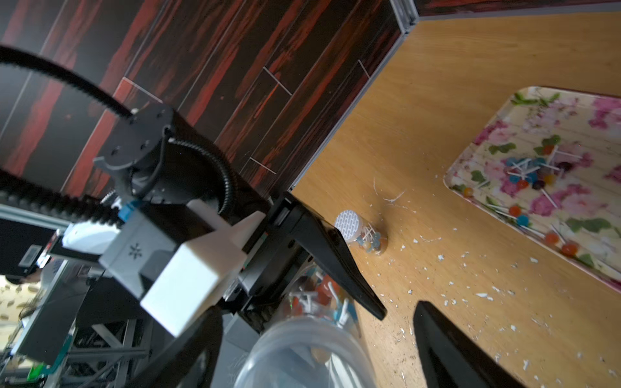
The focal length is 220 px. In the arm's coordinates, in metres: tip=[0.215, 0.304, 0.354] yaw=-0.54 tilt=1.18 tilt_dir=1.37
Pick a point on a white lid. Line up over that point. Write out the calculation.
White lid: at (348, 220)
Going straight down, the gripper lands at: (466, 339)
Gap right in the image ≈ -0.108 m
Gap up in the image ≈ 0.168 m
Image right, in the arm's axes = (cos(yaw), sin(yaw)) = (cos(-0.54), sin(-0.54)) = (0.858, -0.514)
Image up, in the arm's axes = (-sin(yaw), cos(yaw)) = (0.514, 0.858)
Move = gap right × image right + gap up × image up = -0.108 × (0.858, -0.514) + 0.168 × (0.514, 0.858) = (-0.006, 0.200) m
New position = tip + move = (0.215, 0.304) + (-0.006, 0.200) = (0.209, 0.504) m
Length of the move = √((-0.006)² + 0.200²) = 0.200 m
Already lined up (within 0.02 m)? 0.200 ≥ 0.02, so no
